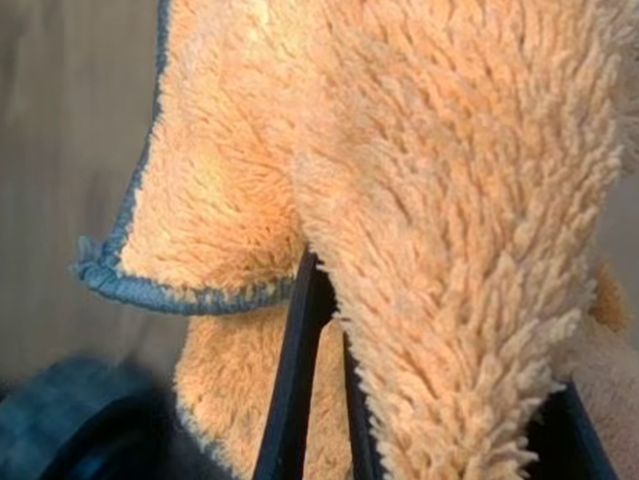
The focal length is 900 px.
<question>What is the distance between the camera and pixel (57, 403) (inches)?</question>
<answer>It's roughly 20.1 in from the lens.</answer>
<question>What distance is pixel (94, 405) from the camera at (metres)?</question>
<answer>0.513 m or so.</answer>
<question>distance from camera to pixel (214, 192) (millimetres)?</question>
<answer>Close to 117 mm.</answer>
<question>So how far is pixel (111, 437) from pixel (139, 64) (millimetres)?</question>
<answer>Close to 219 mm.</answer>
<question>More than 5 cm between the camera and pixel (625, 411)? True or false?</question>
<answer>true</answer>
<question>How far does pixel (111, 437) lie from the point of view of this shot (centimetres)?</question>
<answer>It's 52.8 cm away.</answer>
